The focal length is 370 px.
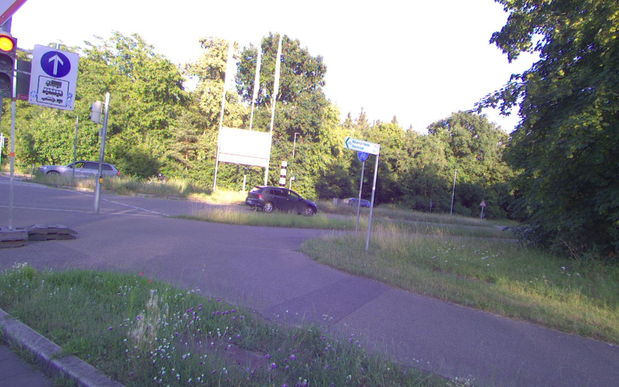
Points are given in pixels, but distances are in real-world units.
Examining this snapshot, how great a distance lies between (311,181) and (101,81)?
1246 inches

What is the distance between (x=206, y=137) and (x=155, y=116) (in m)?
7.35

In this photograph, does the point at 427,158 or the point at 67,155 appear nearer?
the point at 67,155

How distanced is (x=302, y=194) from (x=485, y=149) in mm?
41104

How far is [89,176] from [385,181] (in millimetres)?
51863

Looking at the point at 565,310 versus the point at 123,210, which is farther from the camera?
the point at 123,210

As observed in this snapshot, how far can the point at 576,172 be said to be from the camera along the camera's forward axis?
33.2ft

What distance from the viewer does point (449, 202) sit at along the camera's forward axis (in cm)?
6950

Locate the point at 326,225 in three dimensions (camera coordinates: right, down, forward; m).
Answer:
(0.71, 1.25, 14.92)

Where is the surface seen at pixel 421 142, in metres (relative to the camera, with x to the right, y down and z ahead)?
(19.61, -8.50, 64.27)

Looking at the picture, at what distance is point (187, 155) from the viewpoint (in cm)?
4642

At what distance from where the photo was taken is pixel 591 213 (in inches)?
357

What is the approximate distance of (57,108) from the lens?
591 cm

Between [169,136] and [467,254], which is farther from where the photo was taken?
[169,136]

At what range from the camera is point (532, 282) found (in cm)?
728

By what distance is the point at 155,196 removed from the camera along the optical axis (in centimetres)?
1971

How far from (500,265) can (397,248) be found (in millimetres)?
2401

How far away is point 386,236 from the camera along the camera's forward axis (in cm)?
992

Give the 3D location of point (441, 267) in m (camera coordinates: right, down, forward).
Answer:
(2.82, 1.53, 7.81)

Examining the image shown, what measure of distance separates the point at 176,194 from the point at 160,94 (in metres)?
33.1

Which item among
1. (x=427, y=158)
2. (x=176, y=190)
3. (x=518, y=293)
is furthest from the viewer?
(x=427, y=158)

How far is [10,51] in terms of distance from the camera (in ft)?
18.2

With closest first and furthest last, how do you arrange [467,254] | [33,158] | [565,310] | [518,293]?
[565,310] → [518,293] → [467,254] → [33,158]
